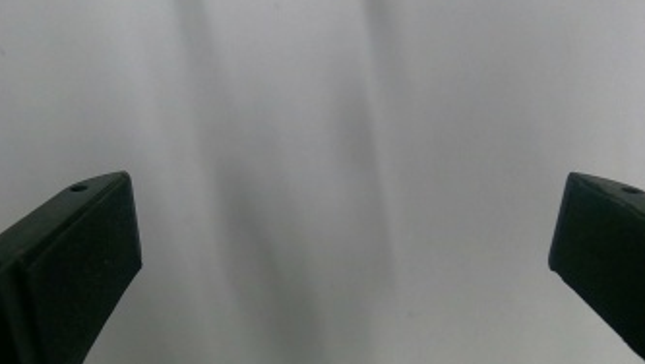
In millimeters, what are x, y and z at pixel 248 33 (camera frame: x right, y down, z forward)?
(-23, -46, 129)

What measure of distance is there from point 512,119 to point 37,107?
15.7 cm

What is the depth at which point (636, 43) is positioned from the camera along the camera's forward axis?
5.82 inches

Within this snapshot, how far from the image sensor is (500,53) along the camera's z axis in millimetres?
142

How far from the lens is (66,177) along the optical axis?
133 mm

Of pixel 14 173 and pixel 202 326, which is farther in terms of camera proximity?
pixel 202 326

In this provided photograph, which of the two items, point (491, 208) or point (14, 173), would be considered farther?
point (491, 208)

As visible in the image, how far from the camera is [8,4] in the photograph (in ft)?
0.39

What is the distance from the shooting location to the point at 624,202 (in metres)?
0.08

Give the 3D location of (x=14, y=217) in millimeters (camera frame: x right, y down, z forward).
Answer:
(-101, 12, 135)

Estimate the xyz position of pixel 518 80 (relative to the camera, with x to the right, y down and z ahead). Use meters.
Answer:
(0.067, -0.035, 0.145)

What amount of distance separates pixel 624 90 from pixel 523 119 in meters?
0.04

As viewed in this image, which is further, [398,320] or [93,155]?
[398,320]

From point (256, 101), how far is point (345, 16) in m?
0.04

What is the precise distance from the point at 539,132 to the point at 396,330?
90 mm

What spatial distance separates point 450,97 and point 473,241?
54mm

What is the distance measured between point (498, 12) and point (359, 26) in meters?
0.05

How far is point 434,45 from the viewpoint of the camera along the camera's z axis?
13.8 cm

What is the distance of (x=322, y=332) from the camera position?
0.16 meters

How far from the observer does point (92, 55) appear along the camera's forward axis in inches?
4.95

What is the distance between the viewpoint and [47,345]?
0.06 meters
